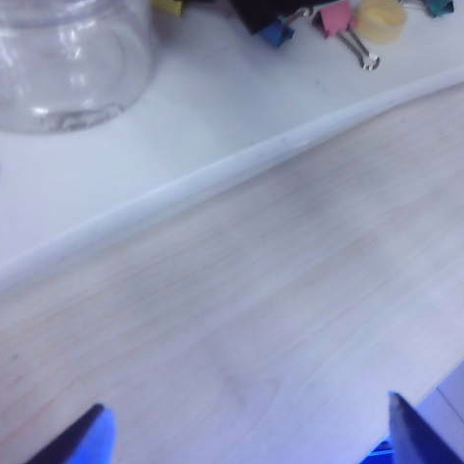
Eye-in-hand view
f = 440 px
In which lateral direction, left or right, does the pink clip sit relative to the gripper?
right
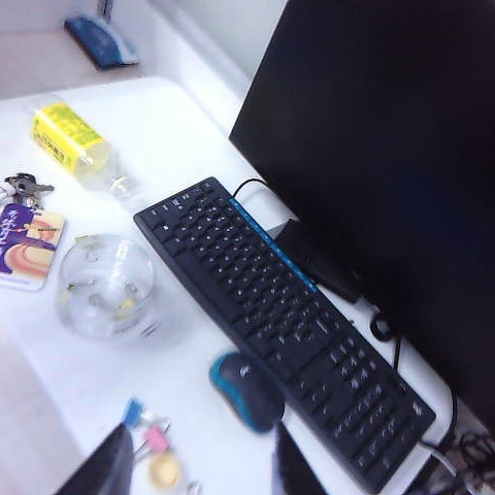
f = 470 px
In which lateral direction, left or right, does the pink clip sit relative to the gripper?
left
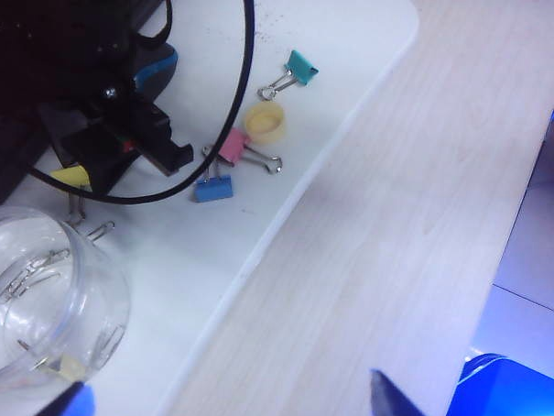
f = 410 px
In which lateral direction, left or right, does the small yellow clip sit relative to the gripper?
left
